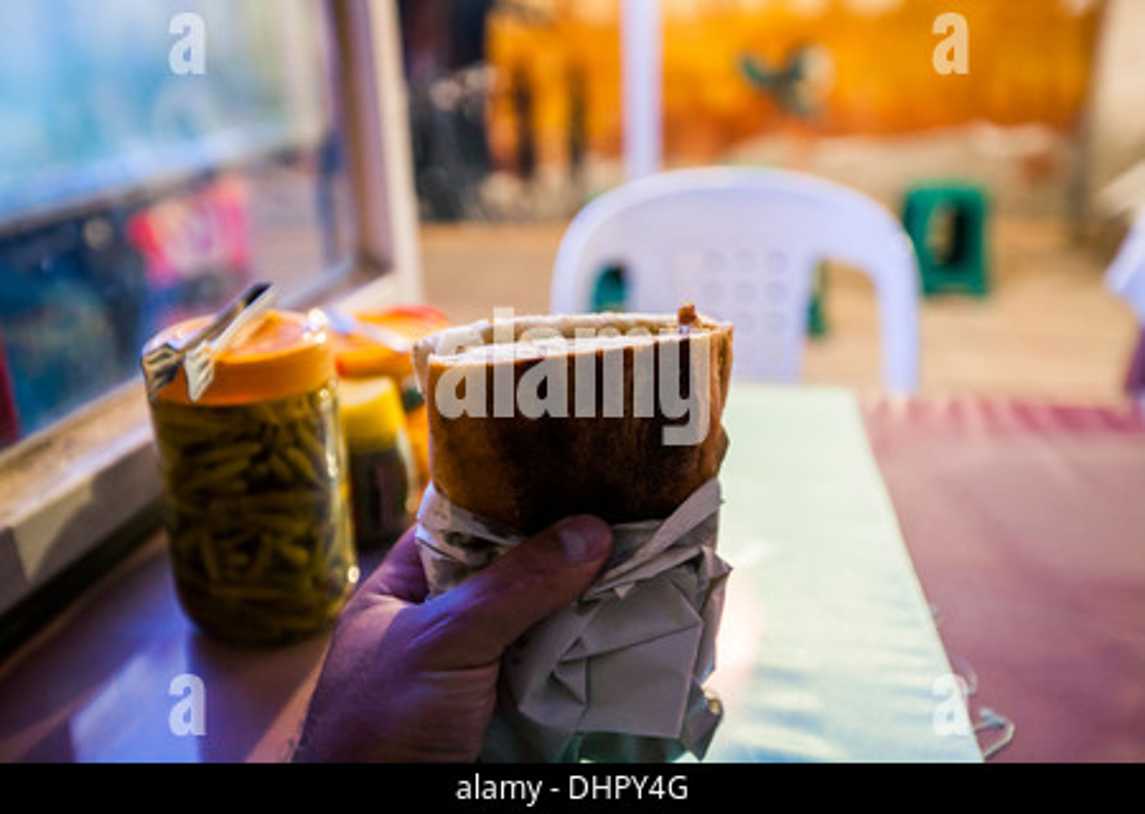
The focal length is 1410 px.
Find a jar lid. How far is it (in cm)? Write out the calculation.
Location: (260, 362)
Opposite edges: (159, 393), (332, 347)
Size in pixels = sqrt((332 - 159)^2 + (393 - 347)^2) = 179 px
Actual size: about 9.0 cm
Depth = focal length * actual size / size in pixels = 1410 * 9.0 / 179 = 70.9 cm
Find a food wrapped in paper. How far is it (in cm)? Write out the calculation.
Location: (609, 466)
Opposite edges: (558, 319), (624, 756)
Size in pixels = sqrt((624 - 558)^2 + (756 - 319)^2) = 442 px
Actual size: about 18.6 cm
Depth = focal length * actual size / size in pixels = 1410 * 18.6 / 442 = 59.3 cm
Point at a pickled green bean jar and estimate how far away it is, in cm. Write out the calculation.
Location: (258, 484)
Opposite edges: (255, 326), (260, 642)
Size in pixels = sqrt((260 - 255)^2 + (642 - 326)^2) = 316 px
Actual size: about 16.3 cm
Depth = focal length * actual size / size in pixels = 1410 * 16.3 / 316 = 72.7 cm
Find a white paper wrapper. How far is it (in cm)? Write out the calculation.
Location: (604, 639)
Opposite edges: (426, 573), (718, 703)
Size in pixels = sqrt((718 - 426)^2 + (703 - 573)^2) = 320 px
Actual size: about 13.5 cm
Depth = focal length * actual size / size in pixels = 1410 * 13.5 / 320 = 59.5 cm
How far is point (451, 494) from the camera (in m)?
0.601
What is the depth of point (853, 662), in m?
0.747
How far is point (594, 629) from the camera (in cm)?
59.5
